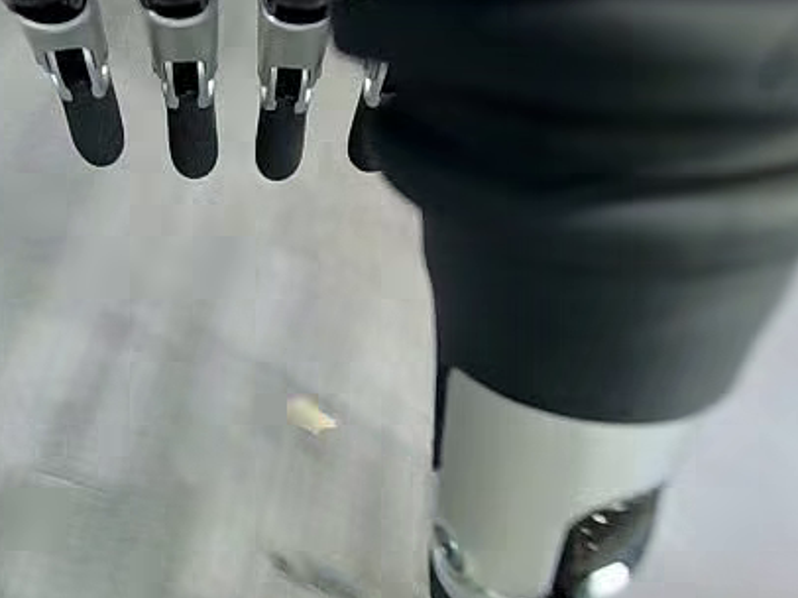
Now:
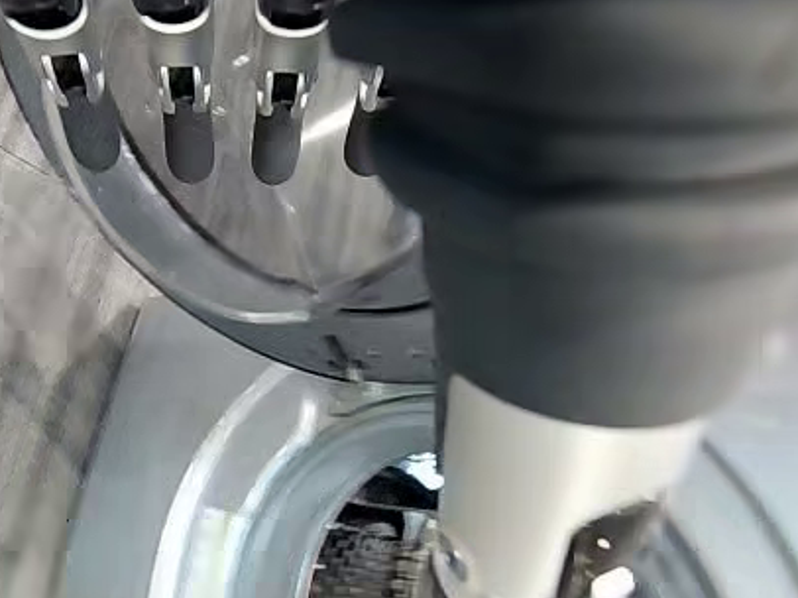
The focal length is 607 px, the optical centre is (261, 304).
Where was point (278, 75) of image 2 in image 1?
on the gripper
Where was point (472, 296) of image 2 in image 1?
on the gripper
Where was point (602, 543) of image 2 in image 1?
on the gripper
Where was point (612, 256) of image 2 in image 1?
on the gripper
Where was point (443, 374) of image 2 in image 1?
on the gripper
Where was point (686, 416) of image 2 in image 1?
on the gripper
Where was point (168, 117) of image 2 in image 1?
on the gripper
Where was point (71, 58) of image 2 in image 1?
on the gripper
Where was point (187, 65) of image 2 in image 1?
on the gripper
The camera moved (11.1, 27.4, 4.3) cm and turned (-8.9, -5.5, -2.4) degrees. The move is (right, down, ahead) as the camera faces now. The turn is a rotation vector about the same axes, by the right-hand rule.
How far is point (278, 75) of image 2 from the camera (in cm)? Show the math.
Same point in image 1: it moves with the camera, so can't triangulate
Depth by eye: about 15.5 cm
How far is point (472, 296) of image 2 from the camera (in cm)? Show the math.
Same point in image 1: it moves with the camera, so can't triangulate
Depth by eye: about 6.6 cm
